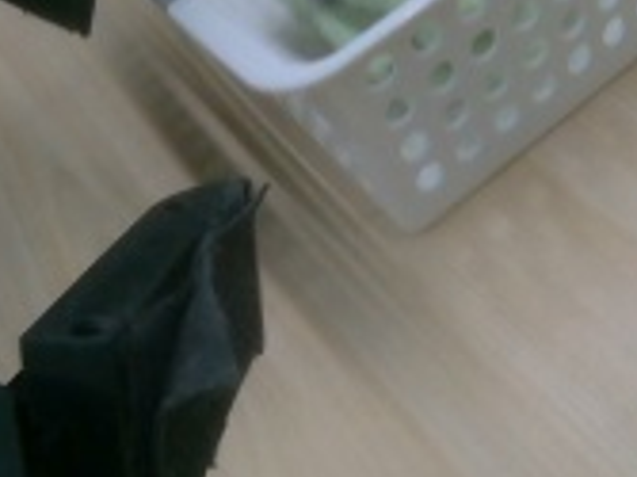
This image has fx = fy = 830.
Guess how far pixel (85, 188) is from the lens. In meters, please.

0.338 meters

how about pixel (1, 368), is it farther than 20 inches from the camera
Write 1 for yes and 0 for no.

0

